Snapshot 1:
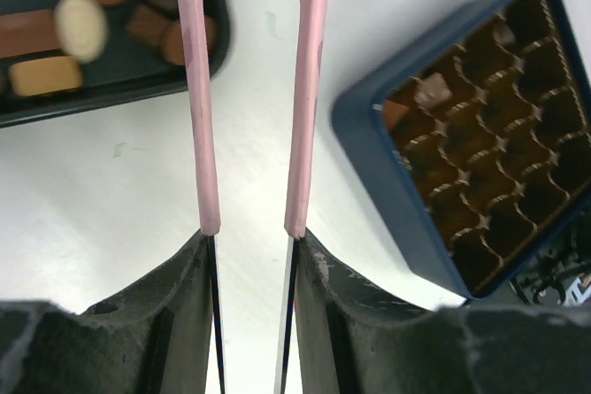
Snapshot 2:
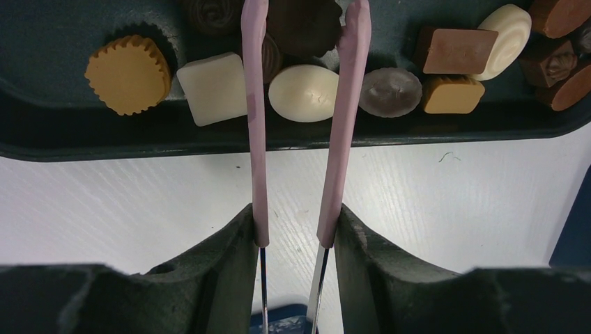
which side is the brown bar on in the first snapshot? left
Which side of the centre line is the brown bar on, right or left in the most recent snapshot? right
